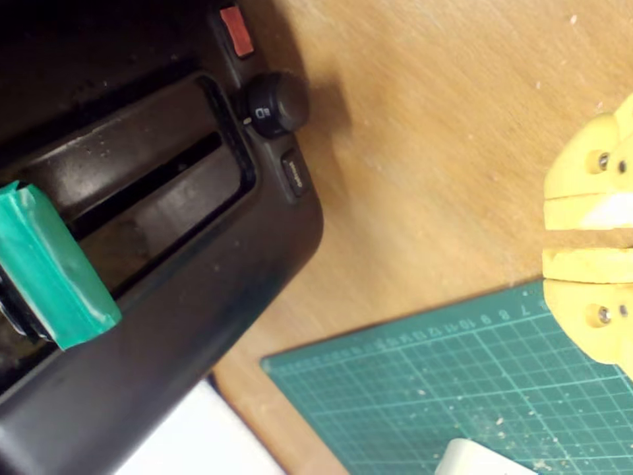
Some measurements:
<question>Please identify which of the black knob located at (x=275, y=104) and the lever located at (x=42, y=263) is nearest the camera. Tell me briefly.</question>
<answer>Going with the lever.</answer>
<question>Please identify which of the spot at pixel (x=327, y=21) and the spot at pixel (x=165, y=283) is nearest the camera. Tell me briefly.</question>
<answer>Going with the spot at pixel (x=165, y=283).</answer>
<question>Please identify which of the spot at pixel (x=381, y=408) and the spot at pixel (x=191, y=210) is nearest the camera. Tell me briefly.</question>
<answer>Going with the spot at pixel (x=191, y=210).</answer>
